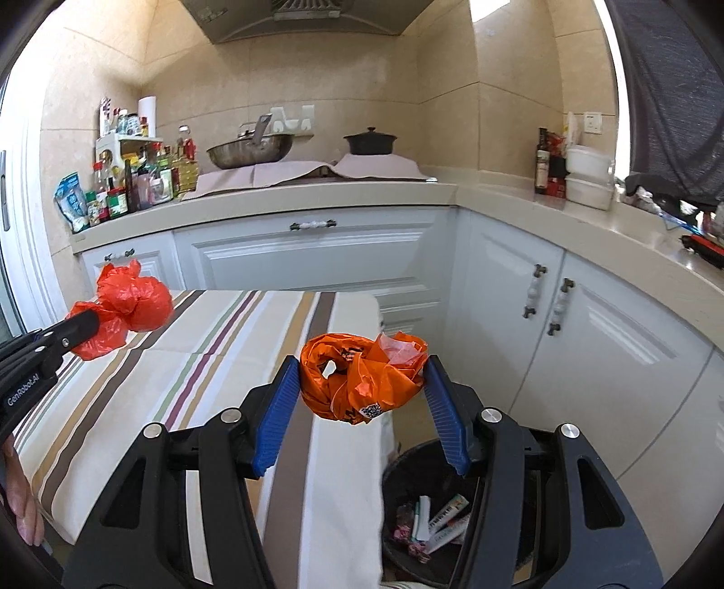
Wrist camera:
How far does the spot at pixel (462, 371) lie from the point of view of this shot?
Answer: The distance from the camera to the spot at pixel (462, 371) is 84.2 centimetres.
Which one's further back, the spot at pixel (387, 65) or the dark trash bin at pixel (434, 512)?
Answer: Of the two, the spot at pixel (387, 65) and the dark trash bin at pixel (434, 512), the farther is the spot at pixel (387, 65).
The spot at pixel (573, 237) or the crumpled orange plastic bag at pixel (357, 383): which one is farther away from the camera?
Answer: Of the two, the spot at pixel (573, 237) and the crumpled orange plastic bag at pixel (357, 383), the farther is the spot at pixel (573, 237).
